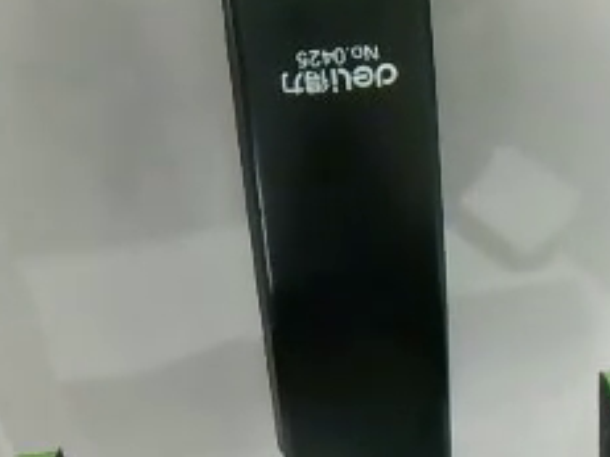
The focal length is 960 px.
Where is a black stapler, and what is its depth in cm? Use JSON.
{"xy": [336, 305], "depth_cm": 13.9}
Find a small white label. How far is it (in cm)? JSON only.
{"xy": [529, 217], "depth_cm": 19.1}
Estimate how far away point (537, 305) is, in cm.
20.3
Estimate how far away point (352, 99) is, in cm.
13.0
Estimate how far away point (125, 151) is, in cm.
17.6
